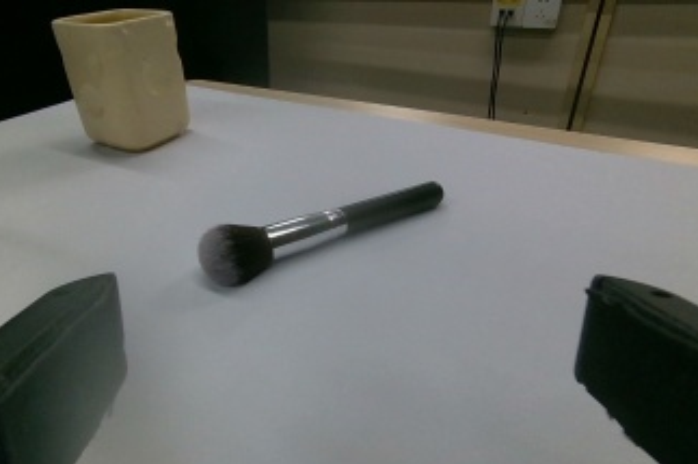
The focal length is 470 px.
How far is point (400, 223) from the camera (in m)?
0.303
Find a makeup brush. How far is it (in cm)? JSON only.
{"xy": [240, 249], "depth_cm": 25.2}
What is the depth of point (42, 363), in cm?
6.3
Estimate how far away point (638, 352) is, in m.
0.078
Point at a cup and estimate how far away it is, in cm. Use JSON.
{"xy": [117, 44], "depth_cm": 37.4}
